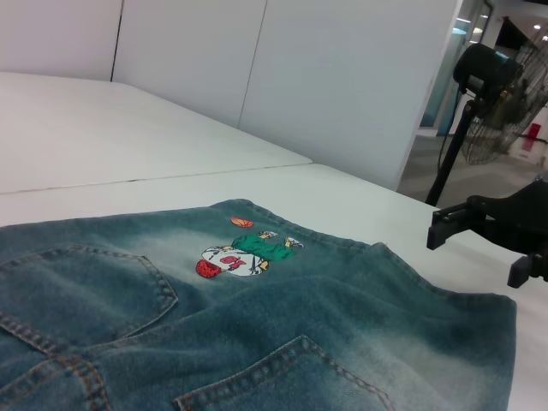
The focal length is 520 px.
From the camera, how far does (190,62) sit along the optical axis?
125.0cm

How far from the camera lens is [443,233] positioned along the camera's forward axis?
520 mm

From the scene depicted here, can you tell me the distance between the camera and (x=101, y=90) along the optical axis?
3.936 ft

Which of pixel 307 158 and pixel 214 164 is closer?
pixel 214 164

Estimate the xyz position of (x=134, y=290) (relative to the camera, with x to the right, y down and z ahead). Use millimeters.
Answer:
(-100, 62, 392)

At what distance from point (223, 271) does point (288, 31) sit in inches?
30.38

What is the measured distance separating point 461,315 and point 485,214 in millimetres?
108

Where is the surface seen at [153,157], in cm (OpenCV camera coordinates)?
(-17.0, -7.4, 77.7)

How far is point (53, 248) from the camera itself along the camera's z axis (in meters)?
0.42

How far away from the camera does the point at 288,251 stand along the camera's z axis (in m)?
0.55

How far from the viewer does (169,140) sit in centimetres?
90.7

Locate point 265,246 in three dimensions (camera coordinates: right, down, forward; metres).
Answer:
(-0.003, 0.041, 0.553)

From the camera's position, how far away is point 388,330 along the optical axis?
42.0 cm

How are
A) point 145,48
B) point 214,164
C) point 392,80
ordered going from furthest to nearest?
point 145,48 → point 392,80 → point 214,164

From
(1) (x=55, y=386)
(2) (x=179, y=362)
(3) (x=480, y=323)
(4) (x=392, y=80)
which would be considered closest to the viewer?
(1) (x=55, y=386)

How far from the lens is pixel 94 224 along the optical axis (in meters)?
0.48

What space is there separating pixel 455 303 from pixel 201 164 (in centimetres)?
44.3

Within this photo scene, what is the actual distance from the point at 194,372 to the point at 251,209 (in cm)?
36.1

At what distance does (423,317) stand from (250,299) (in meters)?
0.18

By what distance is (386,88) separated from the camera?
39.56 inches

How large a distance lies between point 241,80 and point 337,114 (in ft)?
0.82

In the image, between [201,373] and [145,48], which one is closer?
[201,373]

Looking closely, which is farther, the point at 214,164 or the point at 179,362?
the point at 214,164
